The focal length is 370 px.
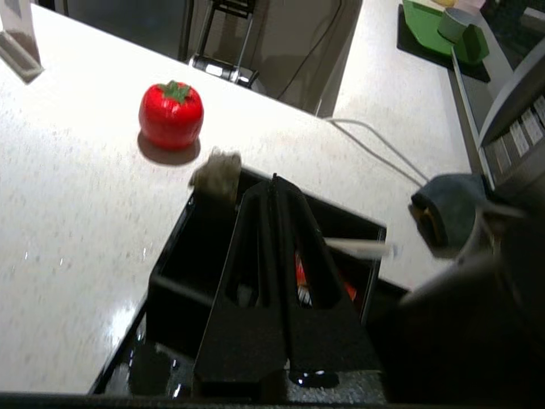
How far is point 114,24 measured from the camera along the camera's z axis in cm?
168.9

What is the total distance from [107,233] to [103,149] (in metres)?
0.12

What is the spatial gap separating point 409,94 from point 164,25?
139.5 centimetres

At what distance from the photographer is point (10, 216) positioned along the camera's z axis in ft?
1.06

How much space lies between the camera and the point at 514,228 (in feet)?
0.69

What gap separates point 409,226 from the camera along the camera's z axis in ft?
1.53

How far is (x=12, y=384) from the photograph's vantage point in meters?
0.24

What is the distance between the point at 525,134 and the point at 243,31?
3.996 ft

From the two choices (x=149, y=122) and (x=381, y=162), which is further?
(x=381, y=162)

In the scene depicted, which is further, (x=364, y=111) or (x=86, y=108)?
(x=364, y=111)

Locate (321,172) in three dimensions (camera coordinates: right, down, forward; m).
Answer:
(0.062, -0.040, 0.481)

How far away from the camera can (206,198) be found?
0.975ft

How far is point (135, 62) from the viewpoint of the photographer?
0.53 metres

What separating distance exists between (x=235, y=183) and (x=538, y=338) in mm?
212

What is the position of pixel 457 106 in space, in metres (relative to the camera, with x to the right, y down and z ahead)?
(0.343, -0.182, 0.710)

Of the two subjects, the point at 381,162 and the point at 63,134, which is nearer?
the point at 63,134

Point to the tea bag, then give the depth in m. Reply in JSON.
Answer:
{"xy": [217, 172], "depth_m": 0.296}

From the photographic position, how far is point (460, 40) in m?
0.85
